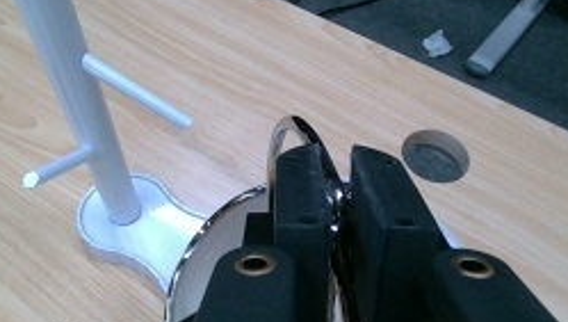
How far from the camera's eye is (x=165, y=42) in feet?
1.418

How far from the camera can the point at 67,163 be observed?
0.753 ft

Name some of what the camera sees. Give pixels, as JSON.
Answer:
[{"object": "thin silver ring", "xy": [290, 124]}]

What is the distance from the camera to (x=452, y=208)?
33.4 cm

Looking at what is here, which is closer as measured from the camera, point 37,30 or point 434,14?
point 37,30

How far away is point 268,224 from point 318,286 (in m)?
0.019

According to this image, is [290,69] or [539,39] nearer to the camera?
[290,69]

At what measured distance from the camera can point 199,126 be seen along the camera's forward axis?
0.375 m

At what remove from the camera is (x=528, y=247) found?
1.041ft

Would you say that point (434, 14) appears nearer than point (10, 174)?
No

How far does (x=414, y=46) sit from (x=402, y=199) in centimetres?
141.2

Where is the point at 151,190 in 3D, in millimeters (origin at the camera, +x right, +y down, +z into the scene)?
(-85, 19, 322)

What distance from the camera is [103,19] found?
44.8 cm

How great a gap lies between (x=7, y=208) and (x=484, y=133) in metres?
0.342

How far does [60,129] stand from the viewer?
37.0 centimetres

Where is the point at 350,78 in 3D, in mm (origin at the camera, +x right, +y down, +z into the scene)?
(55, -67, 408)

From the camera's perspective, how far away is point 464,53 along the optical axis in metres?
1.398

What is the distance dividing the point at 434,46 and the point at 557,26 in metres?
0.406
